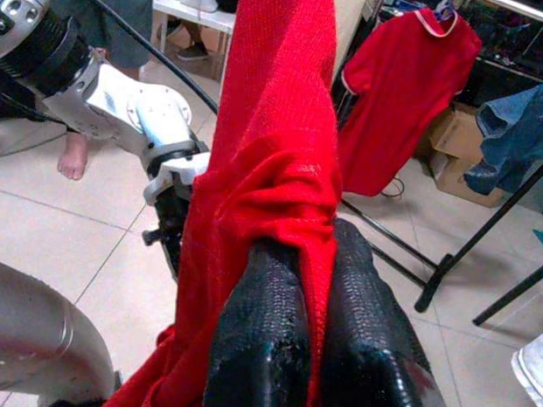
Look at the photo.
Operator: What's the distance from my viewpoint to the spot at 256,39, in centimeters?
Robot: 11.0 cm, roughly.
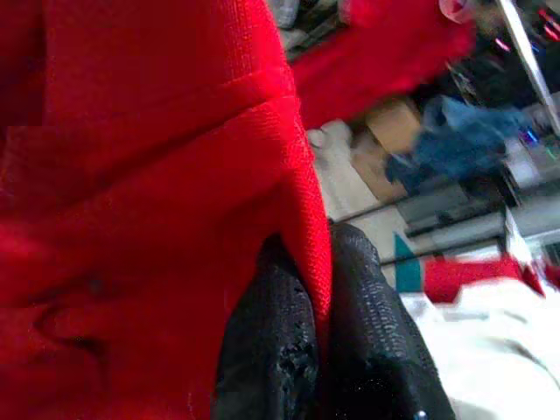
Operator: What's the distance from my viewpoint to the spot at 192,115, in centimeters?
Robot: 8.7 cm, roughly.
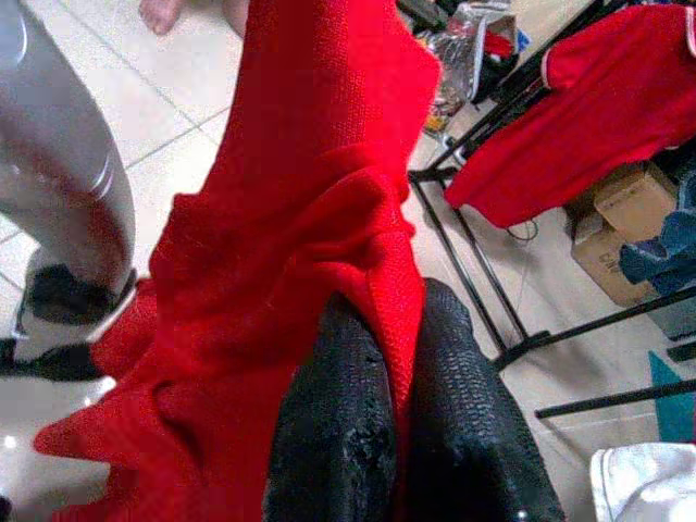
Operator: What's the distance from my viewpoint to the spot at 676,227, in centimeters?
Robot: 86.4 cm, roughly.
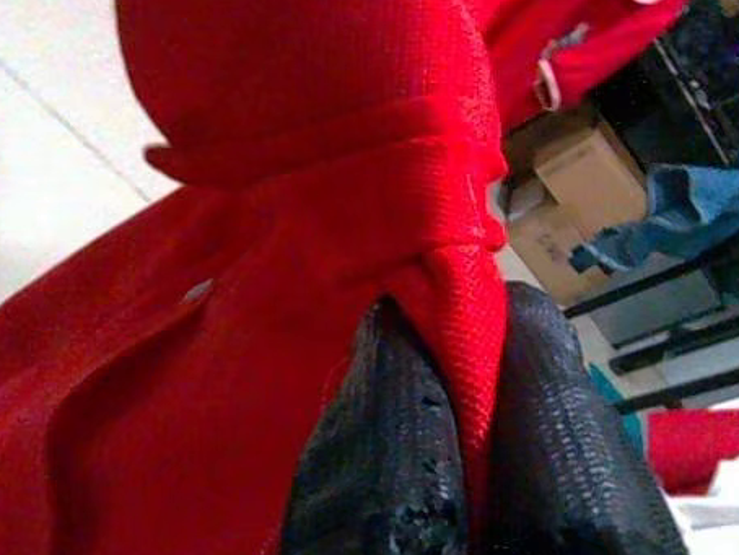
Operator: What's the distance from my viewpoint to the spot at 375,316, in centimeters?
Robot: 7.2 cm, roughly.
